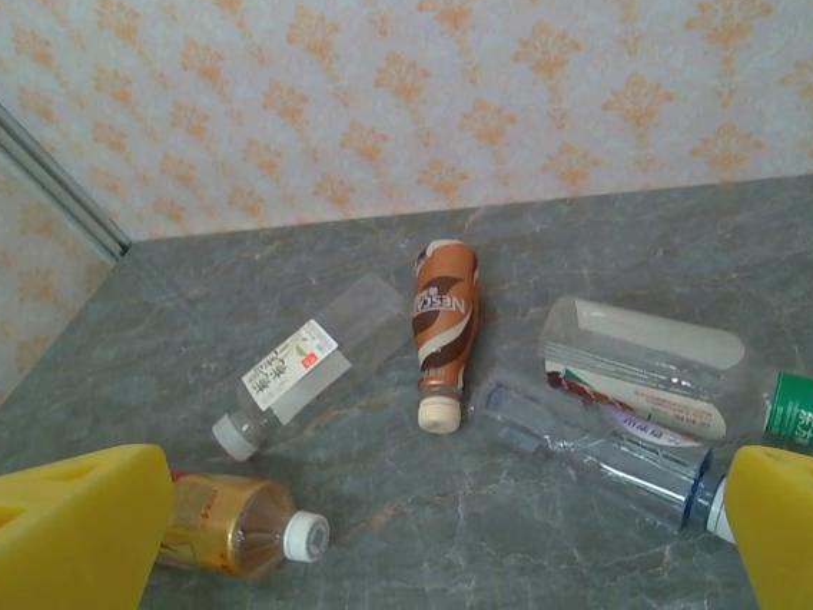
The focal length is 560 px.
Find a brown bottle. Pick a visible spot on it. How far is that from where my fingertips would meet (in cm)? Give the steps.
Where the fingertips would meet: pixel (448, 472), depth ≈ 9.3 cm
Brown bottle: pixel (444, 325), depth ≈ 45.3 cm
Ahead = object depth - fingertip depth = 45.3 - 9.3 = 36.0 cm
Right of the fingertips ≈ -0.2 cm
Down from the fingertips ≈ 1.7 cm
Total distance = √(ahead² + right² + down²) = √(36.0² + (-0.2)² + 1.7²) = 36.0 cm
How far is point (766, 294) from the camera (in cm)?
43.4
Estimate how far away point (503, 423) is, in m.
0.395
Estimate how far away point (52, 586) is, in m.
0.068
